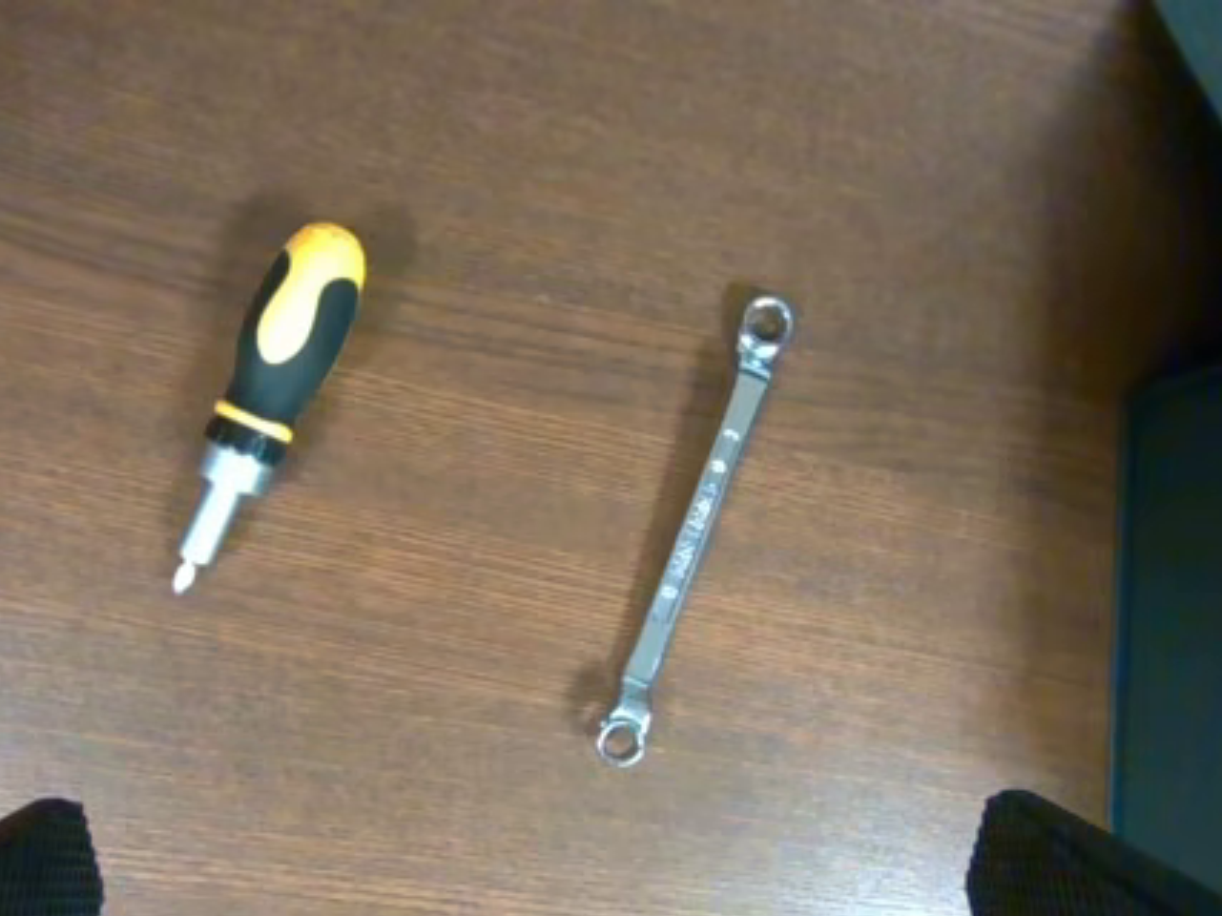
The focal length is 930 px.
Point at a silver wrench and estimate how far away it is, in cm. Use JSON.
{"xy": [762, 333], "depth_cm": 32.6}
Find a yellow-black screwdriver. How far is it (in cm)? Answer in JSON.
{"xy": [304, 304], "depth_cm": 27.2}
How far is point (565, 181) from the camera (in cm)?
31.9
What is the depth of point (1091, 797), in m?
0.336
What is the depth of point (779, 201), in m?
0.331
